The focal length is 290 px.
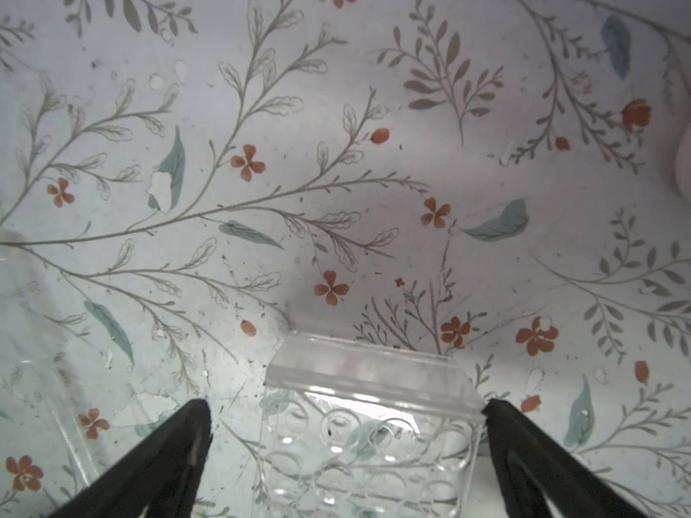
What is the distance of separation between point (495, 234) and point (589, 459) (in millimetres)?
107

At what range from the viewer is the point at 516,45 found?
0.114 metres

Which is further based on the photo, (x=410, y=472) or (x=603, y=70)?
(x=410, y=472)

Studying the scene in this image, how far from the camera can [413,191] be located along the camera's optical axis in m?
0.123

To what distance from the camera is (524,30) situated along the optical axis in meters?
0.113

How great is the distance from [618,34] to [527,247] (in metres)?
0.086

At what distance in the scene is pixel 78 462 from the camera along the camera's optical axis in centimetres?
14.7

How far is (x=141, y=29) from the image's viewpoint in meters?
0.121

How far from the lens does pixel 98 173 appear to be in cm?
12.9

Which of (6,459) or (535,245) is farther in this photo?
(6,459)

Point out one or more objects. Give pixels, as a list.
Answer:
- clear tube stand (369, 402)

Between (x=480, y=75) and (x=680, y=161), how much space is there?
0.085m

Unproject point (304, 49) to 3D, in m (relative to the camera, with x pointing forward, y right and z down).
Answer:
(0.119, -0.017, -0.082)

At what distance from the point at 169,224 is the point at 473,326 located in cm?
14.2

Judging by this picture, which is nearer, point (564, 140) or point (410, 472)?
point (564, 140)

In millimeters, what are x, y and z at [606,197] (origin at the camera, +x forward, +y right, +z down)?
(119, 109, -24)

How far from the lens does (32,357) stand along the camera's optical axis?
0.142 metres

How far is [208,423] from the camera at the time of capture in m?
0.097
